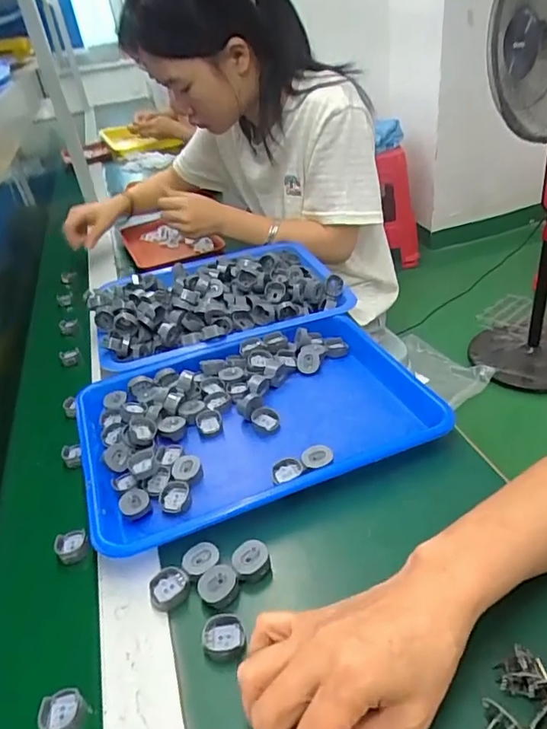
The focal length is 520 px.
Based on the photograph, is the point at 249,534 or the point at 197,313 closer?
the point at 249,534

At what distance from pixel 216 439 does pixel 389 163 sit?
1.799 metres

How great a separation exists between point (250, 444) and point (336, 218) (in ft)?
1.517

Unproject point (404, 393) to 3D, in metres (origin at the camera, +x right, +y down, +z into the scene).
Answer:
(0.137, 0.031, 0.547)

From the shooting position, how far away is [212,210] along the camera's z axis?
2.680ft

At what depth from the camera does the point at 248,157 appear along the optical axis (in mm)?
918

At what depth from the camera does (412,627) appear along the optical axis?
28.6 centimetres

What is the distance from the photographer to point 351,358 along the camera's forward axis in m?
0.610

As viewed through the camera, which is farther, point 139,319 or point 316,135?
point 316,135

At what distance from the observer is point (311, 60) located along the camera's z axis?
83.2cm

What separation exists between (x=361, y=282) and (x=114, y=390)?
0.541m

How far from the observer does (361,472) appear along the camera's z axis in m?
0.441

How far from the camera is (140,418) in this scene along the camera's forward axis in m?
0.522

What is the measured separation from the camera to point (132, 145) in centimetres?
182.8

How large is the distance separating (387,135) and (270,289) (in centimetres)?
162.0

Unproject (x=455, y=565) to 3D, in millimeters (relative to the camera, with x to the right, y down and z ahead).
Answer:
(110, 121, 314)

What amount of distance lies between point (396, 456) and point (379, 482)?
2.8 cm

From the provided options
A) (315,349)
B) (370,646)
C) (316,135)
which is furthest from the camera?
(316,135)

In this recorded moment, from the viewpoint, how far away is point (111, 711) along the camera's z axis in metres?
0.334

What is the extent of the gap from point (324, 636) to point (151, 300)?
0.491 meters

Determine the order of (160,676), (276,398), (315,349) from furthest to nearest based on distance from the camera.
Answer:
(315,349)
(276,398)
(160,676)

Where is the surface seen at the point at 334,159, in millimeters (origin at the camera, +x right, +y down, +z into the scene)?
(93, -310, 788)

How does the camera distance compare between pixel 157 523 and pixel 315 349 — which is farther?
pixel 315 349
